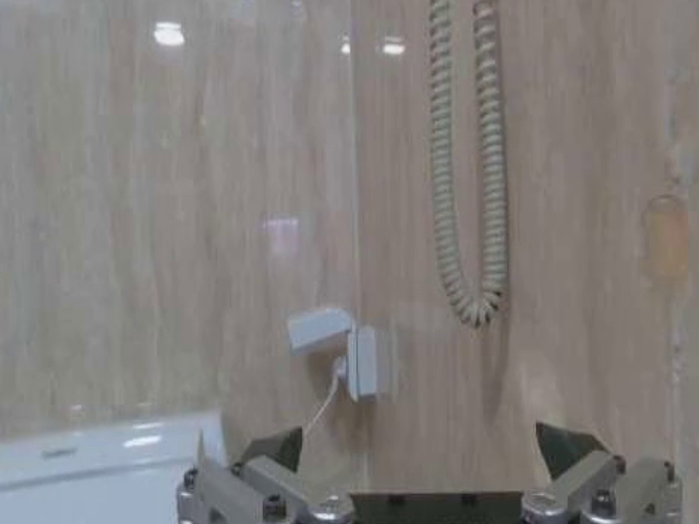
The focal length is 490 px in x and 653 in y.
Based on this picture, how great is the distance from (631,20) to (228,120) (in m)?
0.785

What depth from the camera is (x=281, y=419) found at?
33.70 inches

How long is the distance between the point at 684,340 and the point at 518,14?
182mm

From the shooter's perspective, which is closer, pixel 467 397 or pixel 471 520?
pixel 471 520

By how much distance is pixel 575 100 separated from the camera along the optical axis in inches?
9.26

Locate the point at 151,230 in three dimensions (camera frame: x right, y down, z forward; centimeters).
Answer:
(-32.9, -3.8, 86.6)

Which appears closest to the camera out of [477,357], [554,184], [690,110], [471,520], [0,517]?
[471,520]

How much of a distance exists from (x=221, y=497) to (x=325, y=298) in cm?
74.8

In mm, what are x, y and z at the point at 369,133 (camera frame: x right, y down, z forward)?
(36, -156, 810)

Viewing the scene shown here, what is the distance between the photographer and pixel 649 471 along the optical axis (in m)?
0.131

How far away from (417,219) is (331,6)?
52.5cm

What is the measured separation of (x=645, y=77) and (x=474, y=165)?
179mm

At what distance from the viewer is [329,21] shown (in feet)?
3.075

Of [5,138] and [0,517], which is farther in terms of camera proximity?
[5,138]

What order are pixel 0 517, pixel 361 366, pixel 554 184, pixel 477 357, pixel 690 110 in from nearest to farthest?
pixel 690 110 → pixel 554 184 → pixel 477 357 → pixel 0 517 → pixel 361 366

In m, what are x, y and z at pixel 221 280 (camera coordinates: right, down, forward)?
(-0.217, 0.026, 0.872)

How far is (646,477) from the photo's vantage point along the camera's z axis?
128mm

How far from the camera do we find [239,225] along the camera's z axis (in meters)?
0.885

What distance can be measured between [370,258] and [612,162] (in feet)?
2.055

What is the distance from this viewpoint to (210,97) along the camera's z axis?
0.900 meters

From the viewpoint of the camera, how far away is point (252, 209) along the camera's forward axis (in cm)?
89.0

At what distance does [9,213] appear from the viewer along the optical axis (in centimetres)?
84.3

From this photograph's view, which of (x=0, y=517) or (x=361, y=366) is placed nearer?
(x=0, y=517)
